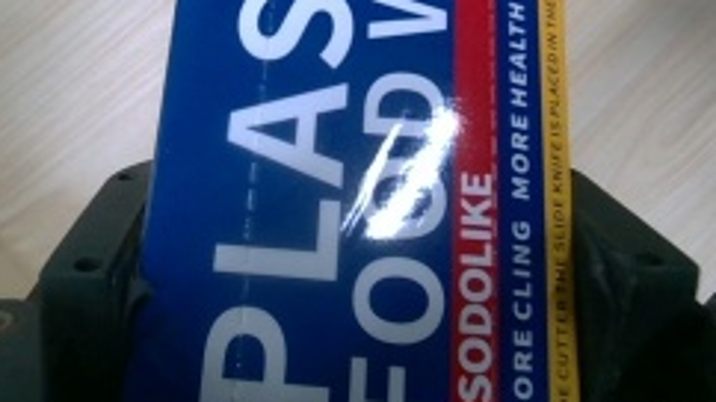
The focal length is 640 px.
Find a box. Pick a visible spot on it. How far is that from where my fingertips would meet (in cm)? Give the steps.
Where the fingertips would meet: at (333, 205), depth ≈ 11.4 cm
Box: at (353, 376), depth ≈ 7.7 cm
Ahead = object depth - fingertip depth = 7.7 - 11.4 = -3.7 cm
Right of the fingertips ≈ -0.1 cm
Down from the fingertips ≈ 1.8 cm
Distance = √(ahead² + right² + down²) = √((-3.7)² + (-0.1)² + 1.8²) = 4.1 cm
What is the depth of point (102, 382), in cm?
7.8
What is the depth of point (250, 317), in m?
0.08
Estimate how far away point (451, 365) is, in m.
0.08
